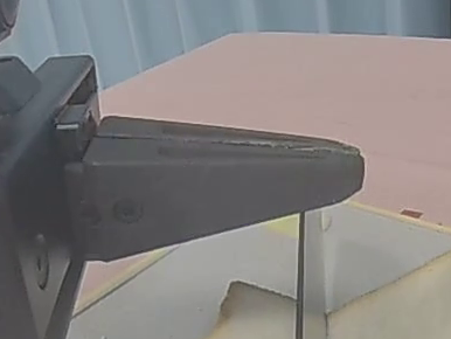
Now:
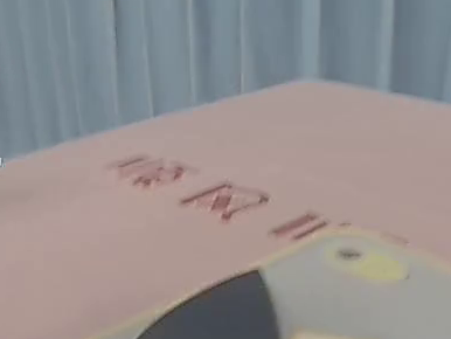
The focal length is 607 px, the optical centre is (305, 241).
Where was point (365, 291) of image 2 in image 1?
[286, 248]
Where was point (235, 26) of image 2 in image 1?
out of view
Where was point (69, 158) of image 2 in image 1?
out of view
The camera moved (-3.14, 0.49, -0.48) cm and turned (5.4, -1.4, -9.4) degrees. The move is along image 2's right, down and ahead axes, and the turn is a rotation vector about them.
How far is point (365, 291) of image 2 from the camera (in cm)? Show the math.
Match in image 1: (286, 248)
Lens distortion: small
Without the rotation = (286, 248) rotated by (-5.4, 1.4, 9.4) degrees = (295, 303)
Parallax in x = 295 - 365 = -70 px
Pixels from centre = 295 - 305 = -10 px
Depth = (focal length × move right - pixels from centre × move ahead) / parallax = (607 × (-3.14) - (-10) × (-0.48)) / (-70) = (-1905.98 - 4.8) / (-70) = -1910.78 / (-70) = 27.3 cm
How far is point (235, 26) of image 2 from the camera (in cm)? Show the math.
Match in image 1: out of view, so can't triangulate
Estimated depth ≈ 150.0 cm
